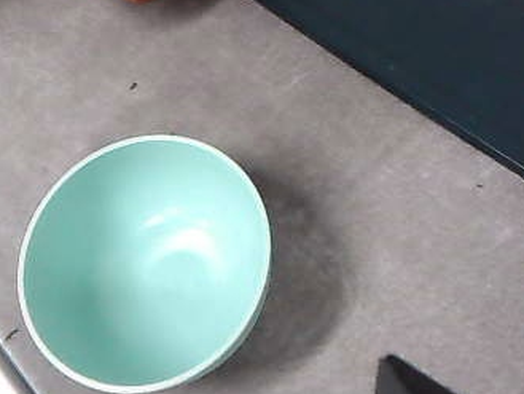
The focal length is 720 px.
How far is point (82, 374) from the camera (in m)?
0.302
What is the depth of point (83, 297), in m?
0.357
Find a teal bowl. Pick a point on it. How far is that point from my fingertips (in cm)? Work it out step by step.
Where the fingertips would meet: at (182, 381), depth ≈ 12.3 cm
Teal bowl: at (144, 259), depth ≈ 37.5 cm
Forward = object depth − fingertip depth = 37.5 − 12.3 = 25.2 cm
Right of the fingertips ≈ -1.8 cm
Down from the fingertips ≈ -0.3 cm
Straight-line distance = √(forward² + right² + down²) = √(25.2² + (-1.8)² + (-0.3)²) = 25.3 cm
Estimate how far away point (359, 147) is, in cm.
36.5
